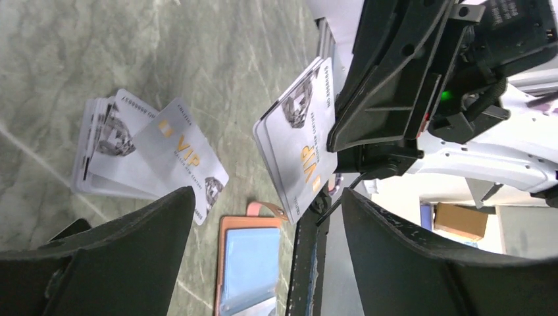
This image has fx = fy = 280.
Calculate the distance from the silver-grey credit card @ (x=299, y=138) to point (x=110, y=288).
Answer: around 100 mm
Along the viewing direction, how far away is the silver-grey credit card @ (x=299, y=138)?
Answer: around 145 mm
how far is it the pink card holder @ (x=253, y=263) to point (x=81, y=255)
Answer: around 237 mm
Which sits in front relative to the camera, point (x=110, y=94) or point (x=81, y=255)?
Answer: point (x=81, y=255)
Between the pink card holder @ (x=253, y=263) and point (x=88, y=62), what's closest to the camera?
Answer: point (x=88, y=62)
